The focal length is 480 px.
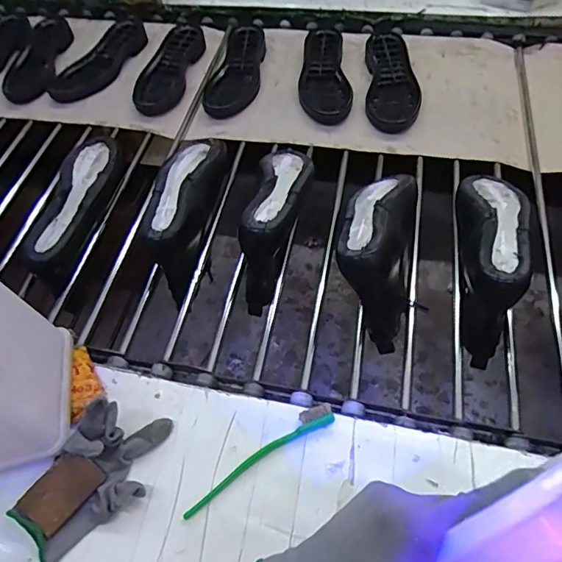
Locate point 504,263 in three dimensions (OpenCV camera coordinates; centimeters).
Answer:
(25.5, -2.0, 54.8)

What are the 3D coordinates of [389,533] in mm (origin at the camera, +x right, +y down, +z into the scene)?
(57, 134, 255)

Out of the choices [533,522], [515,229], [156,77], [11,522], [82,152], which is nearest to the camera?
[533,522]

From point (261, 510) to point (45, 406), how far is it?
0.277 metres

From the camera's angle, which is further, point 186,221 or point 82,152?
point 82,152

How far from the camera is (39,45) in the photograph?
101.4 centimetres

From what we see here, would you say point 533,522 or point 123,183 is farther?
point 123,183

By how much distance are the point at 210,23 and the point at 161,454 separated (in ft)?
3.083

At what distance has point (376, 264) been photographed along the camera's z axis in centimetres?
54.6

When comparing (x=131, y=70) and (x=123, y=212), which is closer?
(x=123, y=212)

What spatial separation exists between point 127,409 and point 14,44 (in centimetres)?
94.9

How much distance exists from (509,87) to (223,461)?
80.3 cm

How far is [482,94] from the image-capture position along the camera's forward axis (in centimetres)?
85.5

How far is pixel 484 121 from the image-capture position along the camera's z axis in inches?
31.79

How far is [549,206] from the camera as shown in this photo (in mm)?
702

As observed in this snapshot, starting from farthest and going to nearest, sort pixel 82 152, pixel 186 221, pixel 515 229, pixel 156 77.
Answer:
1. pixel 156 77
2. pixel 82 152
3. pixel 186 221
4. pixel 515 229

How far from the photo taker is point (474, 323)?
584 millimetres

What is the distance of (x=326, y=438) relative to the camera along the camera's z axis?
493 mm

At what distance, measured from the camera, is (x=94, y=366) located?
0.546m

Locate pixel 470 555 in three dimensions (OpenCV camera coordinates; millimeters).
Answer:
(92, 133, 234)

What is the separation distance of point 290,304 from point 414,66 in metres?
0.499

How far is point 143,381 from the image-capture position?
545 millimetres

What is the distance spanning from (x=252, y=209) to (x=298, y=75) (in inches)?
16.35
